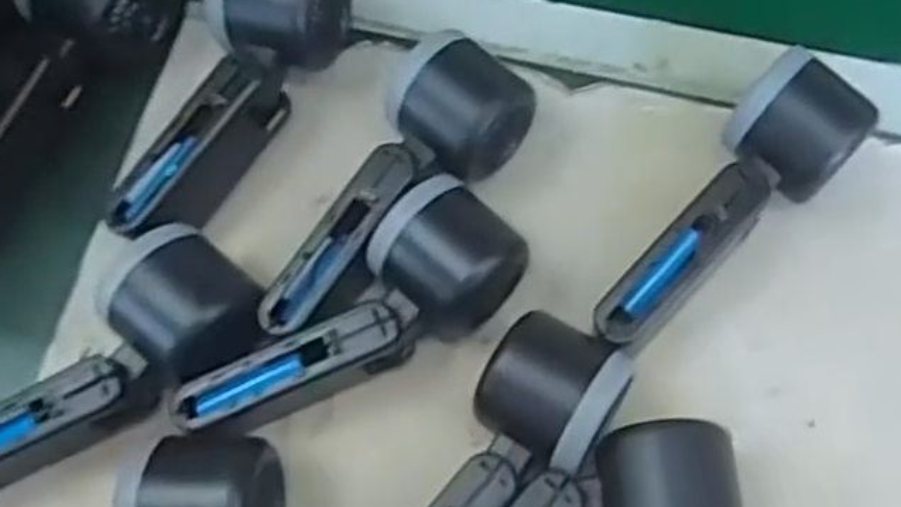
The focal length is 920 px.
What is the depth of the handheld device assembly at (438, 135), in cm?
43.5
